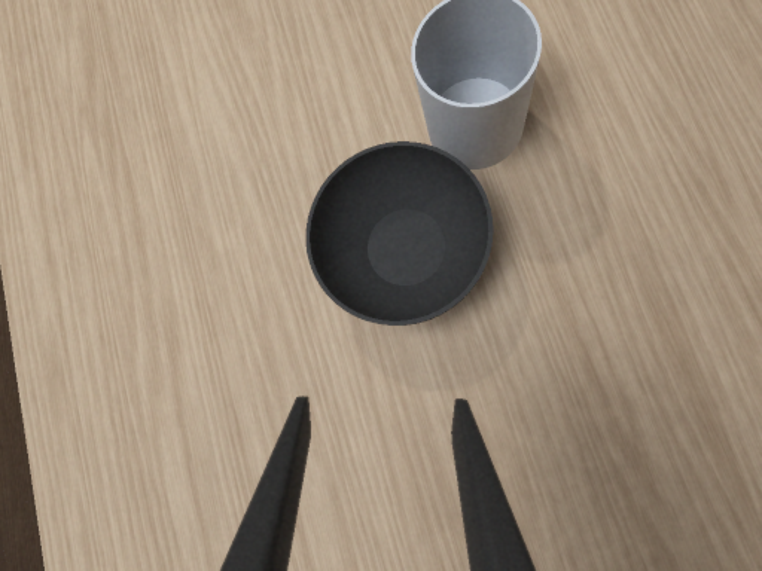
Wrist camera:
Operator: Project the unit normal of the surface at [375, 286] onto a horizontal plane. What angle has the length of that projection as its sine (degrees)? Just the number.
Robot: 38
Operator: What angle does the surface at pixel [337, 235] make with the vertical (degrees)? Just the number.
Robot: 39
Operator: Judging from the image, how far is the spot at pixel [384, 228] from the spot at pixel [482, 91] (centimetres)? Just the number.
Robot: 8.9
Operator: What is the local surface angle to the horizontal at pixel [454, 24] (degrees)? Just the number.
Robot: 89
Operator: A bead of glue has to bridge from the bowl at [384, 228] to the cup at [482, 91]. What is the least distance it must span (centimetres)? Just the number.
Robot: 0.7
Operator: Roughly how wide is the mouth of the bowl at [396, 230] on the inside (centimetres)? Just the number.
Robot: 8.3
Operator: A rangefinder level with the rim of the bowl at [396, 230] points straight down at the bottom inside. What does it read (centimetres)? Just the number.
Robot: 3.2
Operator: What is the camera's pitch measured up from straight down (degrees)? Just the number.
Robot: 14
